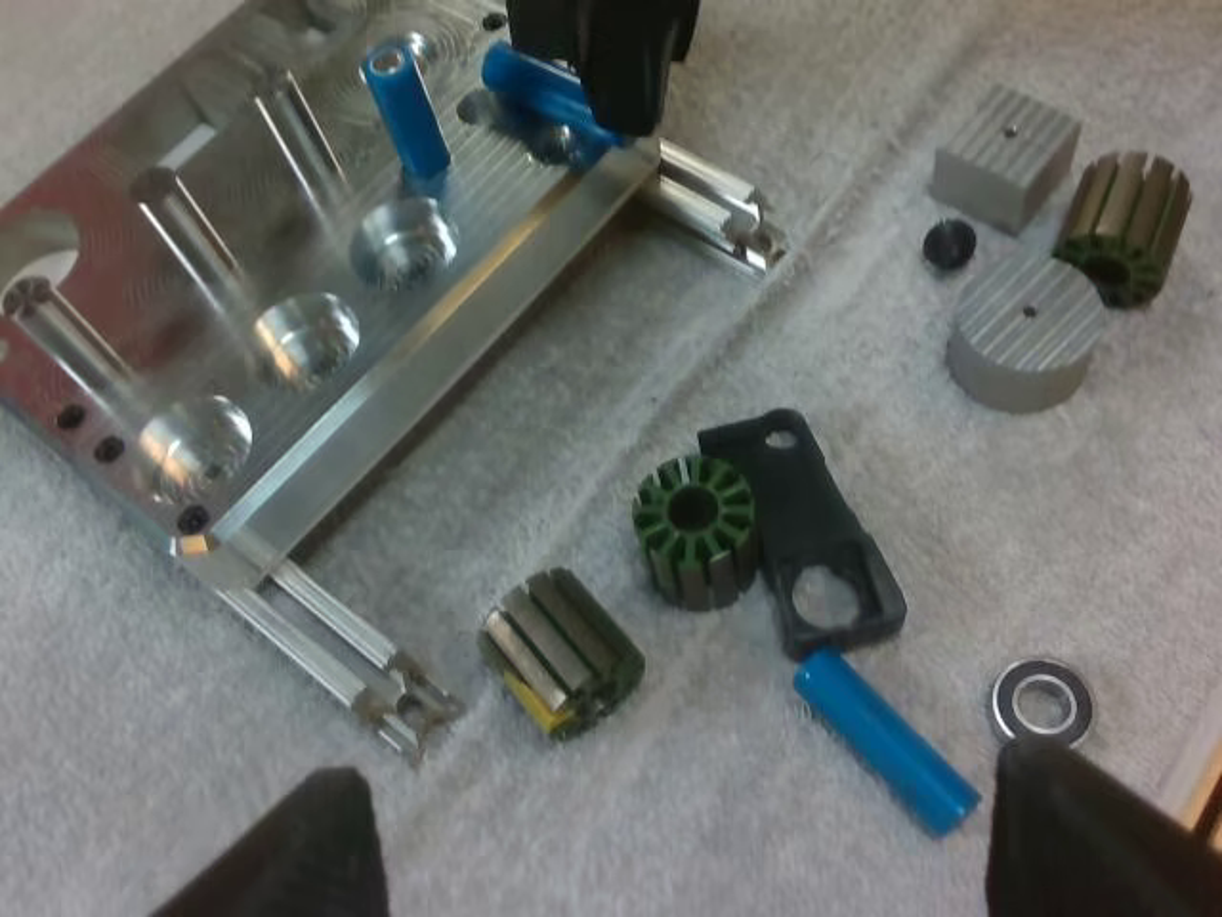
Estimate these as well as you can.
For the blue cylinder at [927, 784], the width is 1.7 cm.
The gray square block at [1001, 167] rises 2.9 cm from the table.
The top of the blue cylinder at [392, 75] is 10.4 cm above the table.
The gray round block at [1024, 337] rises 2.9 cm from the table.
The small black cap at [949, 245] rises 1.6 cm from the table.
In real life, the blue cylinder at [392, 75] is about 4.8 cm long.
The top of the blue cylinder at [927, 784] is 1.6 cm above the table.
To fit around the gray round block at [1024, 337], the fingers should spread 4.6 cm.
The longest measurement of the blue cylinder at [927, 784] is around 6.6 cm.
